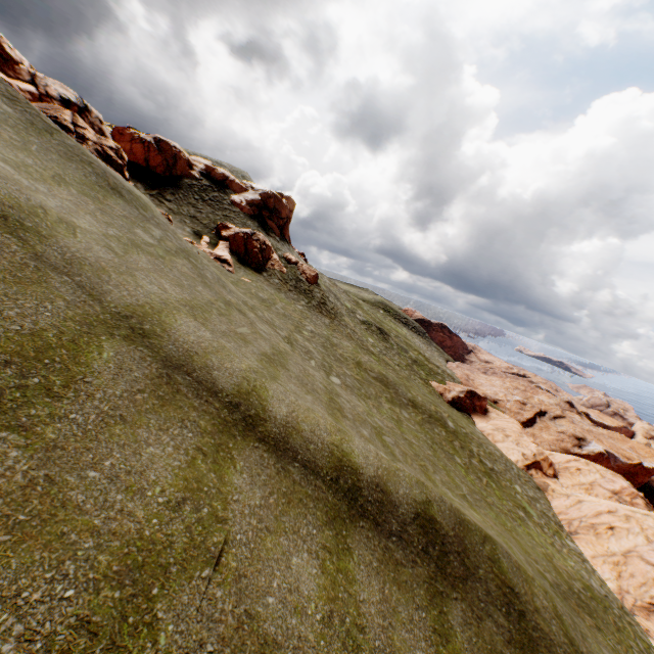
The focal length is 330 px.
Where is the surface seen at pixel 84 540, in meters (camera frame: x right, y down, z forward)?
(-2.94, 2.58, 3.97)

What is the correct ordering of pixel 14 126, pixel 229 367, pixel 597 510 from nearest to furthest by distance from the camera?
pixel 229 367
pixel 14 126
pixel 597 510

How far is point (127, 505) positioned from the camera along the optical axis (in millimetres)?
4625

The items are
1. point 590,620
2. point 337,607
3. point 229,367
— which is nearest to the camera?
point 337,607

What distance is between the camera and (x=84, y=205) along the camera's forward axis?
37.4 ft

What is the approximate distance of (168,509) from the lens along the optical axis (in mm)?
5000

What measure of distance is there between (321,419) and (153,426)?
5264 mm

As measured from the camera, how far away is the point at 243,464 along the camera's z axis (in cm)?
682

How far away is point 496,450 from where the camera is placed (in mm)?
33906

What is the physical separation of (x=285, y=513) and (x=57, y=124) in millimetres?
21168

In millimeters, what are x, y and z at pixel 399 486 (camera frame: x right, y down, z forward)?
(2207, 4898, 10016)

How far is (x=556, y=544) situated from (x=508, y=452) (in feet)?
48.4

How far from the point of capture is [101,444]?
199 inches

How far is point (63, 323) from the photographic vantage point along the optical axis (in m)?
6.02

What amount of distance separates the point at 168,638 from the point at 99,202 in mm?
14121

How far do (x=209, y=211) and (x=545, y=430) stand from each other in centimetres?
6331

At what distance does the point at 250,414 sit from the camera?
8.18 meters

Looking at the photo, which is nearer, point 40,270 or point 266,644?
point 266,644

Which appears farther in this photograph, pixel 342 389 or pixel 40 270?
pixel 342 389

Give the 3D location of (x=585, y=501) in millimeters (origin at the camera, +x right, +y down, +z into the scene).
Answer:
(22895, 15460, 29016)

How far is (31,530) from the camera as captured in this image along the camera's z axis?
369 cm

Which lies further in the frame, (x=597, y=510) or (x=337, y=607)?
(x=597, y=510)

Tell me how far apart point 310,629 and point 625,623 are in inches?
973
